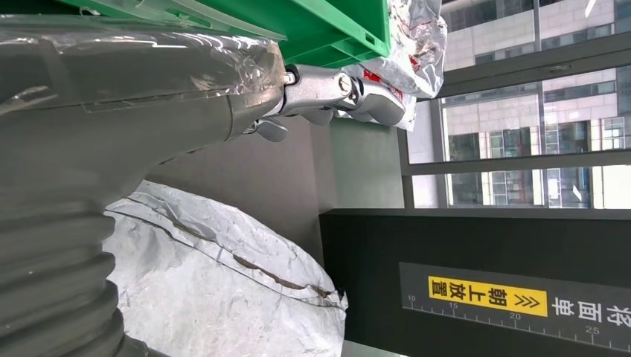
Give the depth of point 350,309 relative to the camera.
approx. 34.1 centimetres
